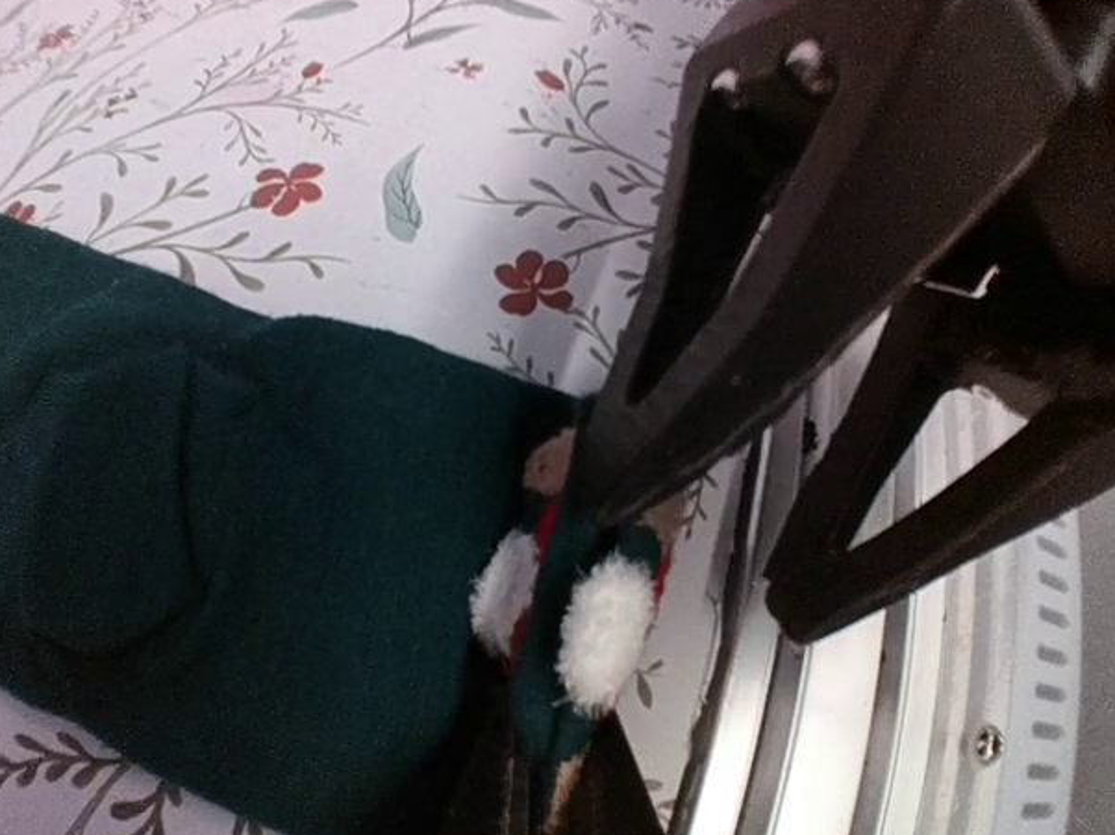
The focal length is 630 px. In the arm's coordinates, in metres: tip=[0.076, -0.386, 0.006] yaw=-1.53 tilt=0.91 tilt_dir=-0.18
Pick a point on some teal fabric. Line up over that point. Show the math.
Teal fabric: at (236, 513)
Going straight down, the gripper lands at: (541, 725)
Offset right in the picture ≈ -0.054 m
Offset up in the picture ≈ 0.032 m
Picture right, in the arm's axes = (cos(yaw), sin(yaw)) = (cos(-1.53), sin(-1.53)) = (0.041, -0.999)
Picture up, in the arm's axes = (-sin(yaw), cos(yaw)) = (0.999, 0.041)
Move = offset right * picture right + offset up * picture up = -0.054 * (0.041, -0.999) + 0.032 * (0.999, 0.041) = (0.030, 0.055) m
Goal = tip + move = (0.076, -0.386) + (0.030, 0.055) = (0.106, -0.331) m
Length of the move = sqrt(0.030^2 + 0.055^2) = 0.063 m
Lined up before moving (within 0.02 m)? 0.063 >= 0.02, so no
